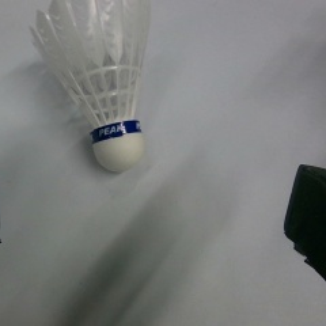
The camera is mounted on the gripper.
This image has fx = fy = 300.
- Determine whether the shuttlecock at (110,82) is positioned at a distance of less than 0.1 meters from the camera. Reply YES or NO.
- NO
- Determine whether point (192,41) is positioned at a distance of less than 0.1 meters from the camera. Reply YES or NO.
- NO
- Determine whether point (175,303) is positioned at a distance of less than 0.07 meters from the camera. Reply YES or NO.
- NO
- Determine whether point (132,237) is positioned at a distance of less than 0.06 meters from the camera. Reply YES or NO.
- NO
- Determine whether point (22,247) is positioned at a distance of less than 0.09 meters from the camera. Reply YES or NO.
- NO
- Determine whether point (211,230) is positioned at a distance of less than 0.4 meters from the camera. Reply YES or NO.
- YES
